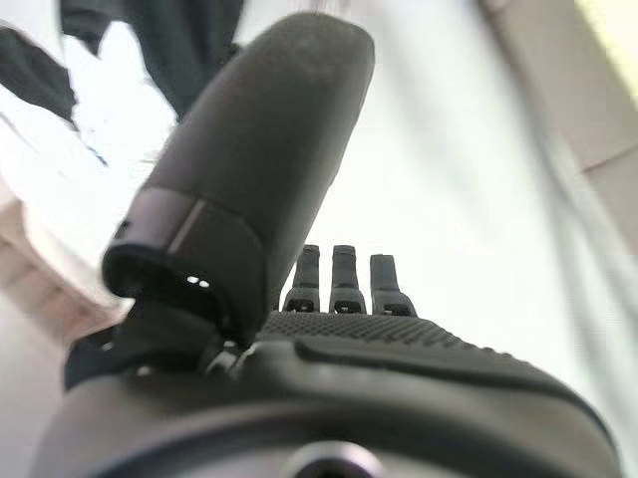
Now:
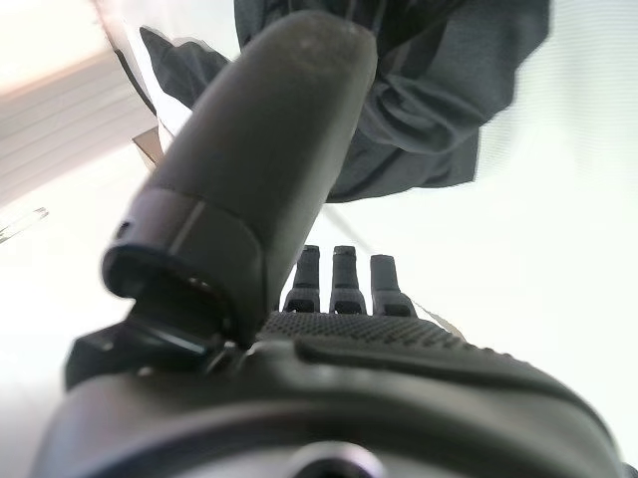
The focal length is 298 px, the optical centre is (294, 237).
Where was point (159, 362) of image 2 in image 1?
on the gripper
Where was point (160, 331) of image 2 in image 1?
on the gripper
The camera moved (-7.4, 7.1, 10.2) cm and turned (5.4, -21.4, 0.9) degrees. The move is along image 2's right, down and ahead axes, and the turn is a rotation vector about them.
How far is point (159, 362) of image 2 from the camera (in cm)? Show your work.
Same point in image 1: it moves with the camera, so can't triangulate
Estimated depth ≈ 5.4 cm
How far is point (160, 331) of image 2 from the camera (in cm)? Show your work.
Same point in image 1: it moves with the camera, so can't triangulate
Estimated depth ≈ 5.2 cm
